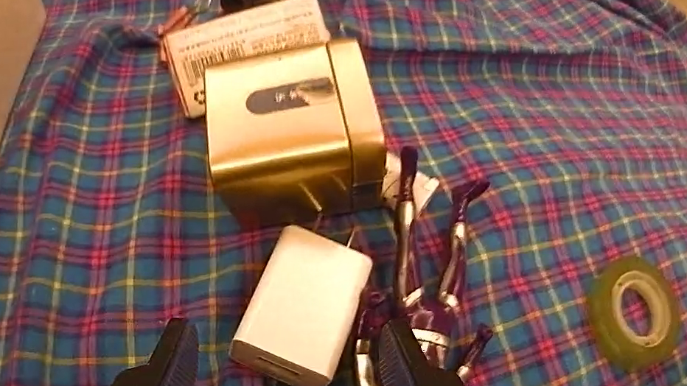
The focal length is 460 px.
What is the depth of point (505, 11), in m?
0.270
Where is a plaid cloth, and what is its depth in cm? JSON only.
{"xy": [518, 57], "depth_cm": 22.6}
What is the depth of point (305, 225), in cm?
16.2
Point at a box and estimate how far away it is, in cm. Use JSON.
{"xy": [293, 124], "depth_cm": 13.0}
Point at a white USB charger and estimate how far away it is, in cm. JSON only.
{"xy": [297, 320], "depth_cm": 12.5}
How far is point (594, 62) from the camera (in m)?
0.236
